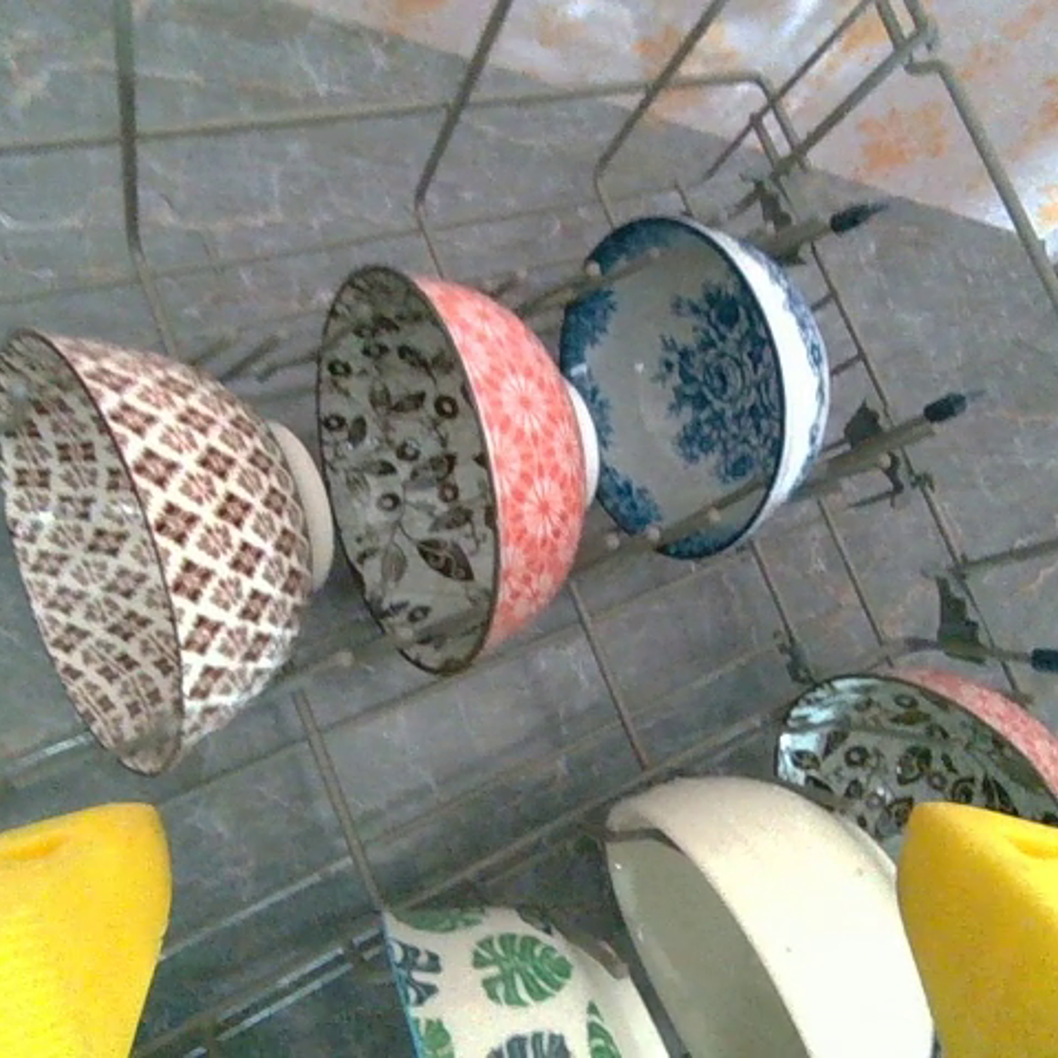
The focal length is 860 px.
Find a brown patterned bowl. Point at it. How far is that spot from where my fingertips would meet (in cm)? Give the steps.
Where the fingertips would meet: pixel (537, 846), depth: about 9.3 cm
Brown patterned bowl: pixel (159, 501), depth: about 18.1 cm
Ahead = object depth - fingertip depth = 18.1 - 9.3 = 8.8 cm
Right of the fingertips: about -7.9 cm
Down from the fingertips: about -3.9 cm
Total distance = sqrt(ahead^2 + right^2 + down^2) = sqrt(8.8^2 + (-7.9)^2 + (-3.9)^2) = 12.5 cm
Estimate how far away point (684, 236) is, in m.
0.28
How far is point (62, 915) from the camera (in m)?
0.07
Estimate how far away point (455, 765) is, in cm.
33.2
